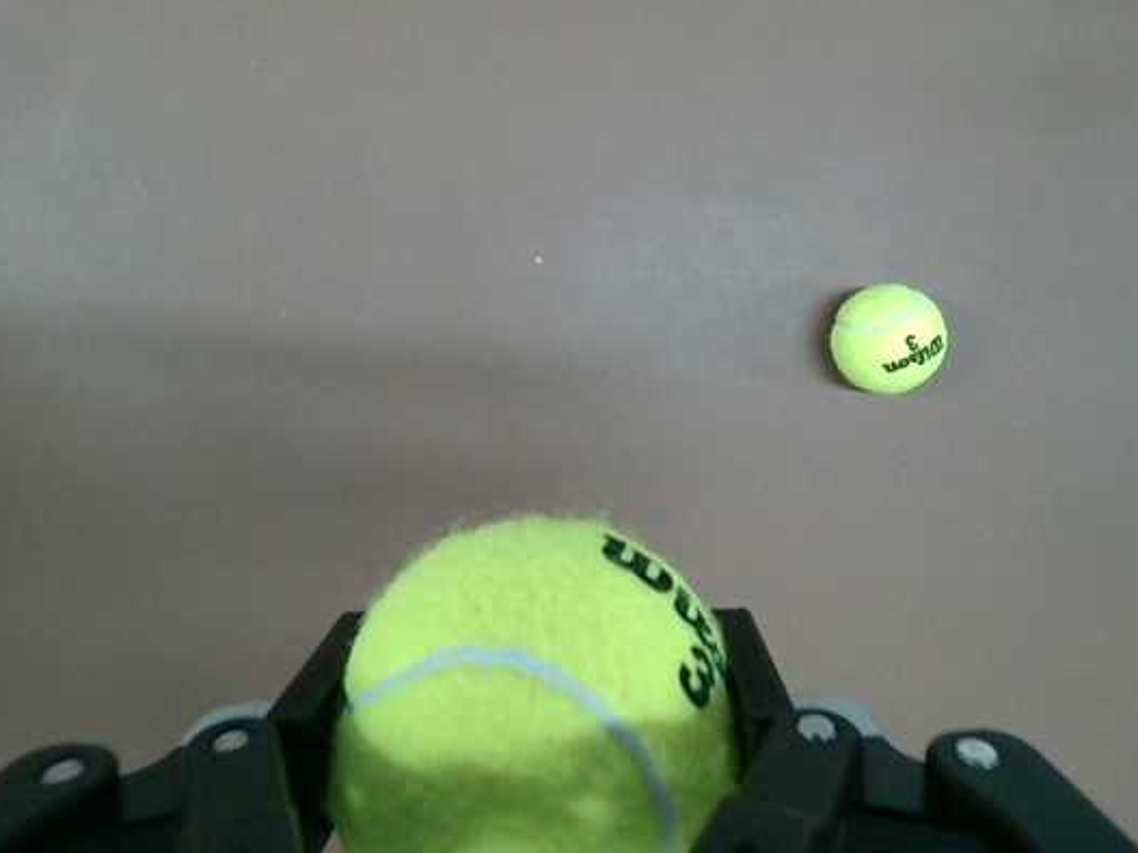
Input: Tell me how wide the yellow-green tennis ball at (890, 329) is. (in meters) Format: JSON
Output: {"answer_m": 0.068}
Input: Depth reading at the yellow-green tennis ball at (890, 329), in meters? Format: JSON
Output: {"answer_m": 0.497}
